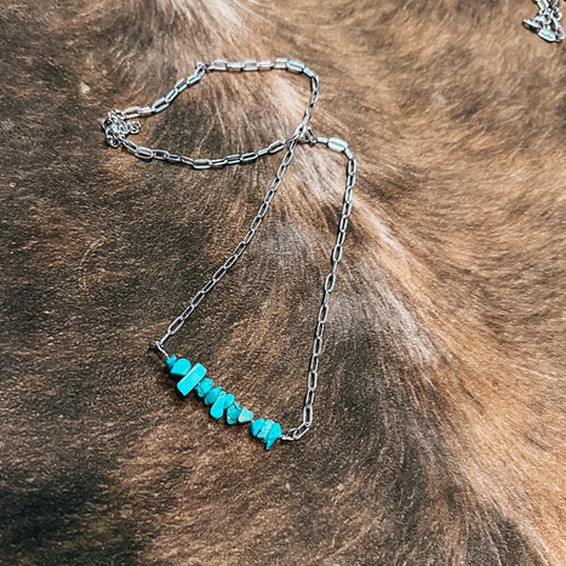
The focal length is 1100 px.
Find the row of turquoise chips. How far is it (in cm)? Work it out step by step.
Location: (219, 399)
Endpoints: (166, 361), (275, 440)
Span in the image = sqrt((275 - 166)**2 + (440 - 361)**2) = 135 px
Physical span ~ 4.6 cm
Distance from the camera = focal length * physical span / span in the image = 1100 * 4.6 / 135 = 37.5 cm
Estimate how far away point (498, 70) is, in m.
0.47
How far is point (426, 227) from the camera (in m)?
0.44
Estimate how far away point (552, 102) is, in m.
0.46
